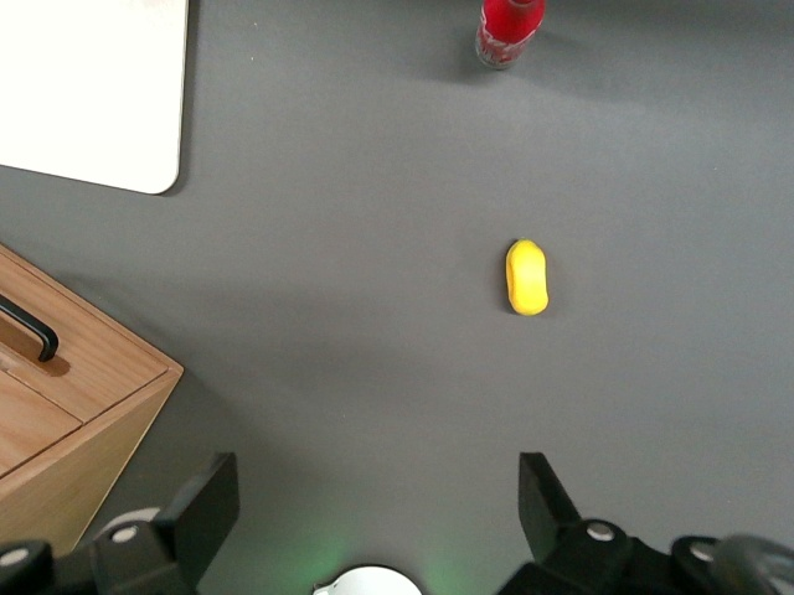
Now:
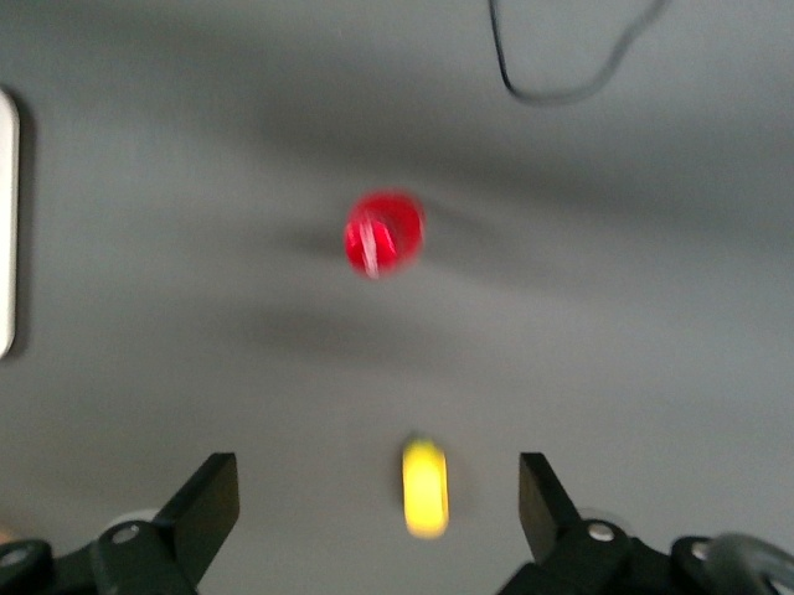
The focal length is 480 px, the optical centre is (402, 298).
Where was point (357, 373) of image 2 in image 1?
[466, 189]
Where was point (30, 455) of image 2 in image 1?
[186, 281]
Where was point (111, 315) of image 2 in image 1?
[259, 149]
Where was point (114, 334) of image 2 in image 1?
[261, 165]
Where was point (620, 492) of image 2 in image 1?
[692, 290]
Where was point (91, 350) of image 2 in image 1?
[241, 181]
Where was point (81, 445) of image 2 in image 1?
[229, 269]
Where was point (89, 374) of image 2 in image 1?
[239, 204]
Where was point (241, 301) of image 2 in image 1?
[369, 130]
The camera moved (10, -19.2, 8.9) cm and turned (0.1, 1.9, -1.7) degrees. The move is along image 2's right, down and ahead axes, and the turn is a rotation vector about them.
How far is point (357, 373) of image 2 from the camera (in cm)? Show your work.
In image 1: (466, 189)
Lens distortion: small
Without the rotation = (466, 189) rotated by (-0.1, -1.9, 1.7) degrees = (453, 192)
Disparity in y = 192 - 373 = -181 px
Pixels from centre = 192 - 298 = -106 px
Depth = (focal length * move down - pixels from centre * move ahead) / disparity = (480 * (-19.2) - (-106) * 8.9) / (-181) = (-9216 - (-943.4)) / (-181) = -8272.6 / (-181) = 45.7 cm
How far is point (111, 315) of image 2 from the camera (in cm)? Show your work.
In image 1: (259, 149)
Lens distortion: small
Without the rotation = (259, 149) rotated by (-0.1, -1.9, 1.7) degrees = (246, 144)
Disparity in y = 144 - 315 = -171 px
Pixels from centre = 144 - 298 = -154 px
Depth = (focal length * move down - pixels from centre * move ahead) / disparity = (480 * (-19.2) - (-154) * 8.9) / (-171) = (-9216 - (-1370.6)) / (-171) = -7845.4 / (-171) = 45.9 cm
